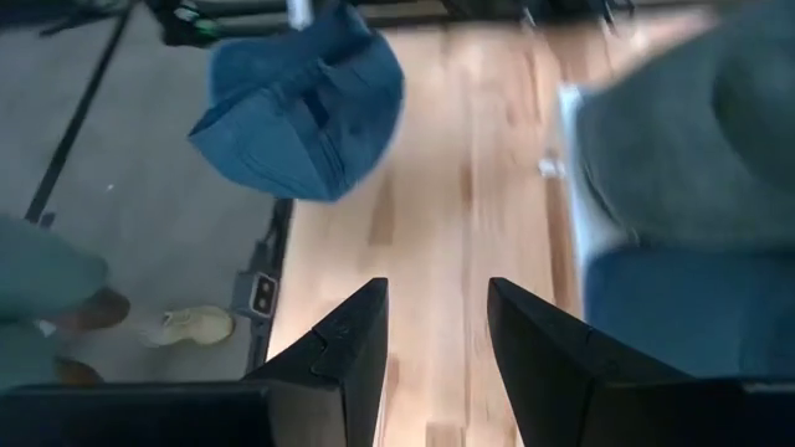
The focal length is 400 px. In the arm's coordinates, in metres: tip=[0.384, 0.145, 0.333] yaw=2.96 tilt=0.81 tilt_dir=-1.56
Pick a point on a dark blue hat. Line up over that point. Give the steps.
Dark blue hat: at (271, 142)
Spot straight below the gripper: (482, 379)
Gap right in the image ≈ -0.170 m
Gap up in the image ≈ 0.194 m
Image right, in the arm's axes = (cos(yaw), sin(yaw)) = (cos(2.96), sin(2.96)) = (-0.984, 0.181)
Image up, in the arm's axes = (-sin(yaw), cos(yaw)) = (-0.181, -0.984)
Move = gap right · image right + gap up · image up = -0.170 · (-0.984, 0.181) + 0.194 · (-0.181, -0.984) = (0.132, -0.222) m
Goal = tip + move = (0.384, 0.145) + (0.132, -0.222) = (0.516, -0.077) m
Distance to move = √(0.132² + (-0.222)²) = 0.258 m
Already lined up (within 0.02 m)? 0.258 ≥ 0.02, so no
